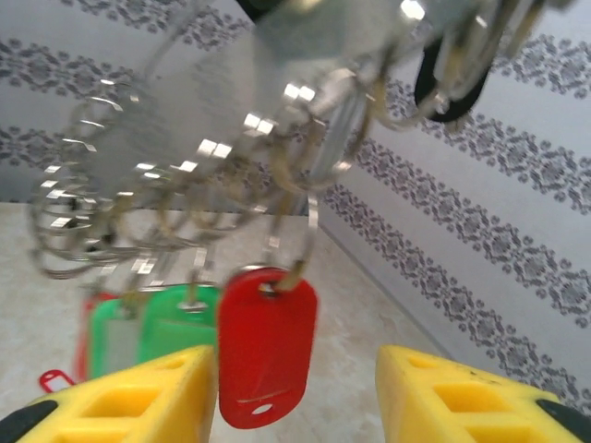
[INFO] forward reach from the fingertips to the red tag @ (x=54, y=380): 19 centimetres
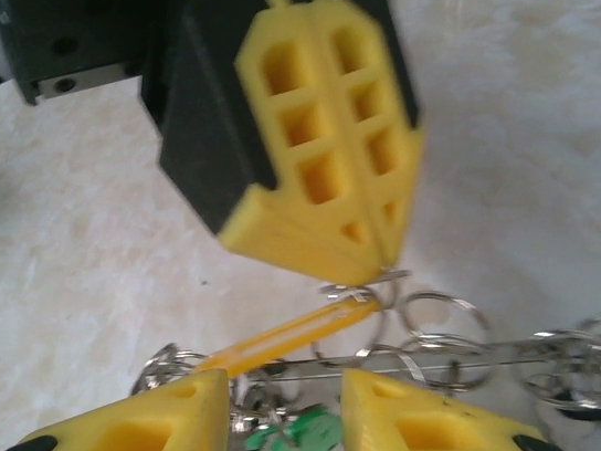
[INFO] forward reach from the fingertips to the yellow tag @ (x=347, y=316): 3 centimetres
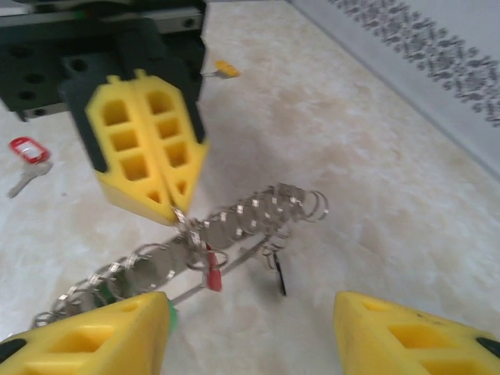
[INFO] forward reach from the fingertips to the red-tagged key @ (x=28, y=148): 25 centimetres
